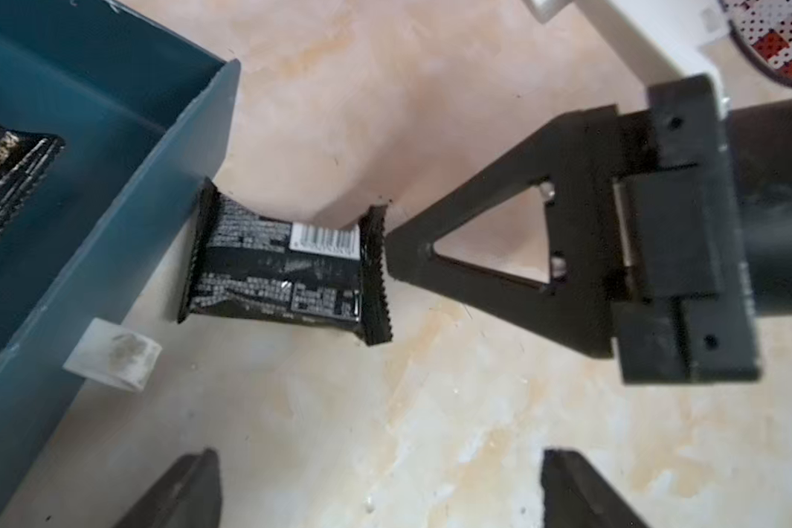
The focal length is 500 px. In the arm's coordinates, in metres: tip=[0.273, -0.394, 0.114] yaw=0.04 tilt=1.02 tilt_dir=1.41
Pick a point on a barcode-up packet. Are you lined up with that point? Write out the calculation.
Barcode-up packet: pixel (268, 269)
Going straight down, the gripper lands at: (291, 489)
Gap right in the picture ≈ -0.017 m
Gap up in the picture ≈ 0.070 m
Picture right, in the arm's axes = (cos(yaw), sin(yaw)) = (cos(0.04), sin(0.04)) = (0.999, 0.040)
Picture up, in the arm's axes = (-sin(yaw), cos(yaw)) = (-0.040, 0.999)
Move = gap right × picture right + gap up × picture up = -0.017 × (0.999, 0.040) + 0.070 × (-0.040, 0.999) = (-0.020, 0.069) m
Goal = tip + move = (0.273, -0.394) + (-0.020, 0.069) = (0.253, -0.325) m
Distance to move = √((-0.020)² + 0.069²) = 0.072 m
Lined up (within 0.02 m)? 0.072 ≥ 0.02, so no
